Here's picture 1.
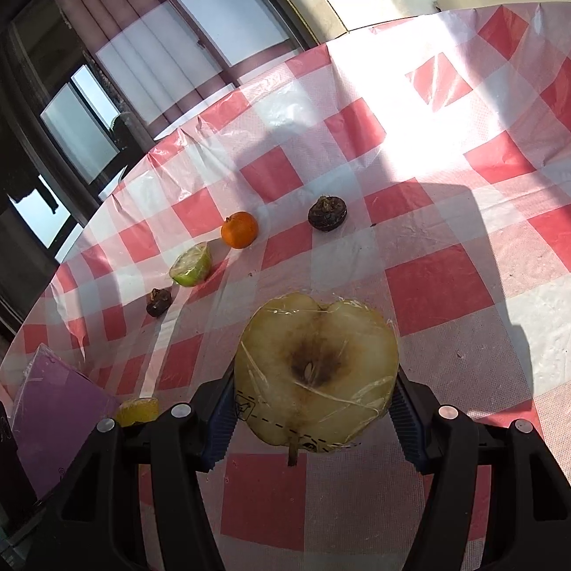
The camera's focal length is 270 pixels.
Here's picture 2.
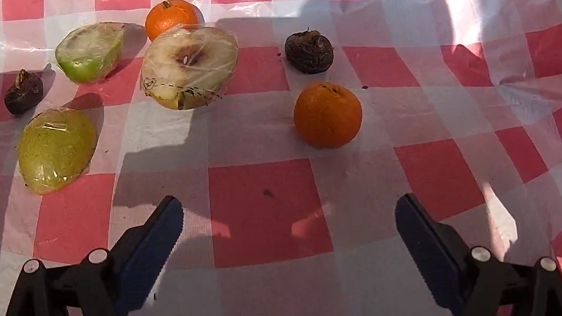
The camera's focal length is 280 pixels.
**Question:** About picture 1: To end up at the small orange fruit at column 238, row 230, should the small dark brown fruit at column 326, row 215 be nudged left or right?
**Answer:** left

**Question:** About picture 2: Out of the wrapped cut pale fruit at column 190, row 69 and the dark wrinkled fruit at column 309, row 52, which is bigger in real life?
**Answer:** wrapped cut pale fruit

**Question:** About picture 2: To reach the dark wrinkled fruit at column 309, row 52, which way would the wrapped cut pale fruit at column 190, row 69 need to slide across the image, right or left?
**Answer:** right

